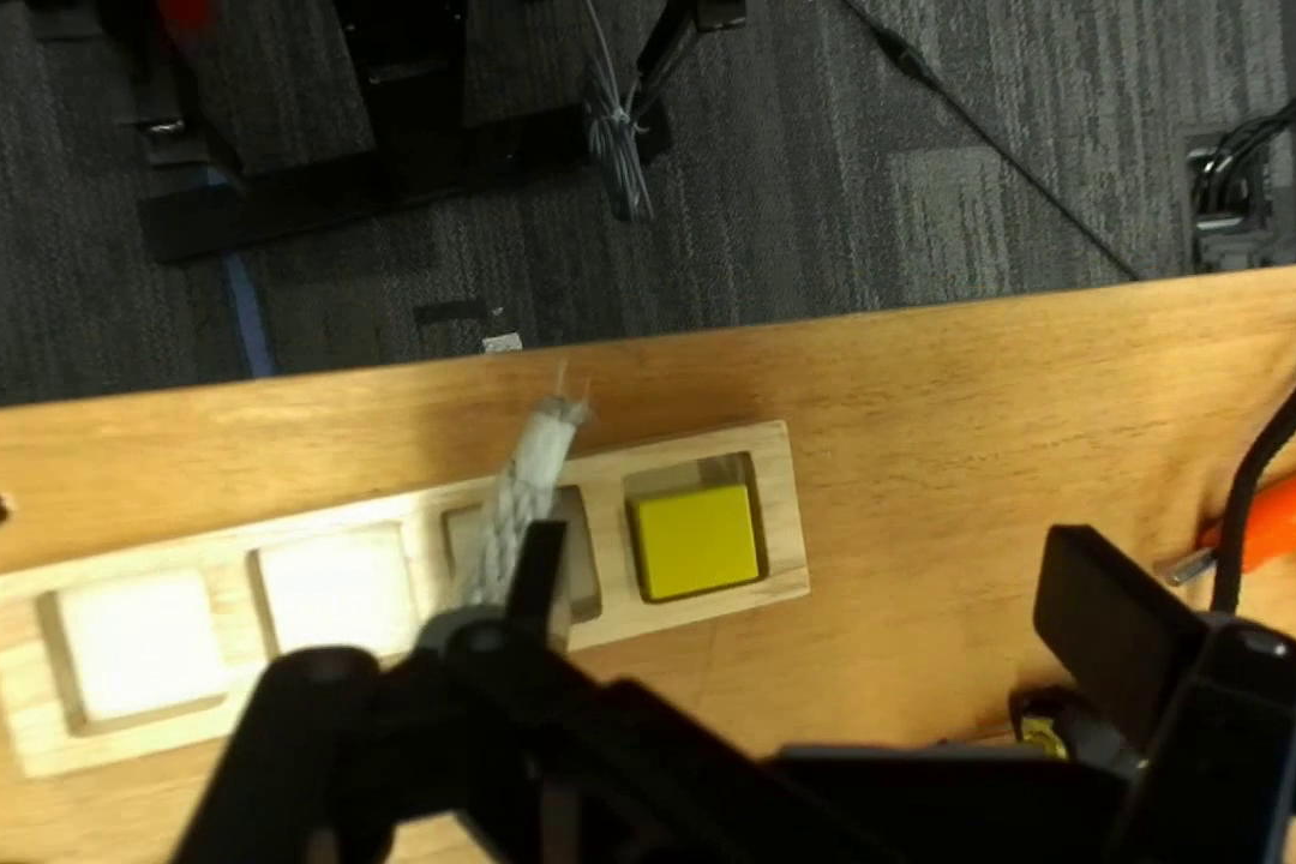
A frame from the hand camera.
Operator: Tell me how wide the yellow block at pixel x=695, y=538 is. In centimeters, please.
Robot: 3.4
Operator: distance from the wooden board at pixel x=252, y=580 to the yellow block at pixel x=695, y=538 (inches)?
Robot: 4.7
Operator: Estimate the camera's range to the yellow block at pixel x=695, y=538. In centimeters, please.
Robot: 24.8
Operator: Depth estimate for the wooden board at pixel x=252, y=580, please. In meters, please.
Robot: 0.236
